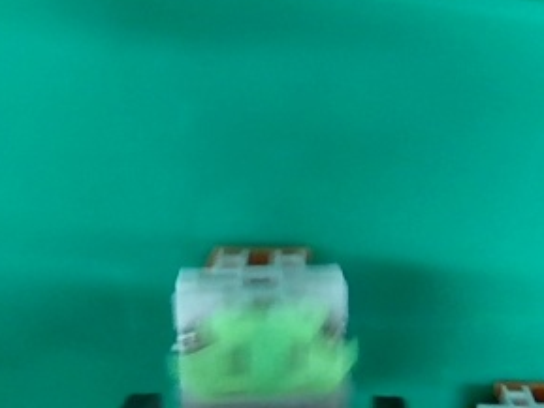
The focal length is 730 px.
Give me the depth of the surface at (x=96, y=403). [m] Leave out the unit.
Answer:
0.202
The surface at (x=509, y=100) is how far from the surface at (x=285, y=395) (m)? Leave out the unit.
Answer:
0.081
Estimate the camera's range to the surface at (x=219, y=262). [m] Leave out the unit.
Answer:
0.174
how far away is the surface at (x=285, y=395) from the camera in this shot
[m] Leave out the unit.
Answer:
0.158
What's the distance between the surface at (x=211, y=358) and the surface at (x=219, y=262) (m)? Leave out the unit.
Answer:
0.024
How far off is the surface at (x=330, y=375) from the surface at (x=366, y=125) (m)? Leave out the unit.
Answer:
0.055
